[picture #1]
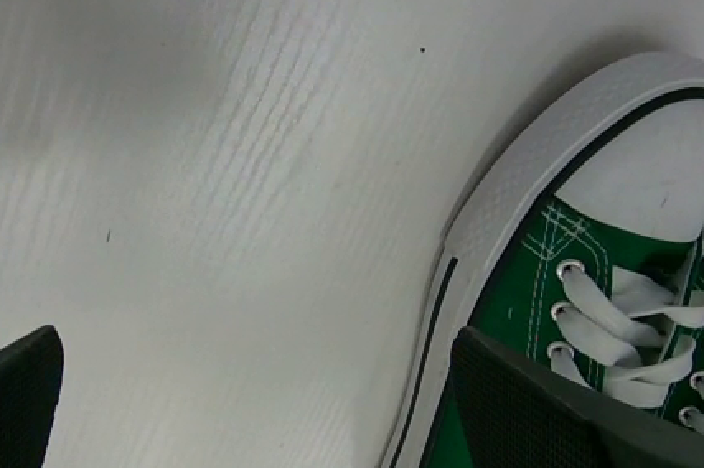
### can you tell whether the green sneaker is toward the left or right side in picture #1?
Right

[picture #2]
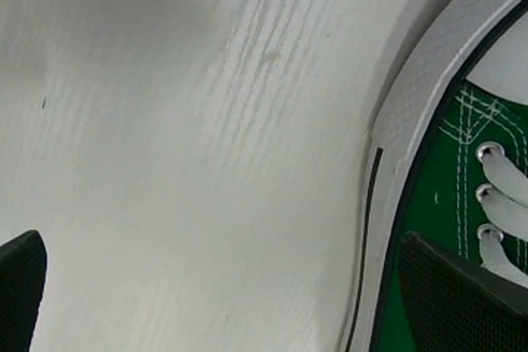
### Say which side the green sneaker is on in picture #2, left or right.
Right

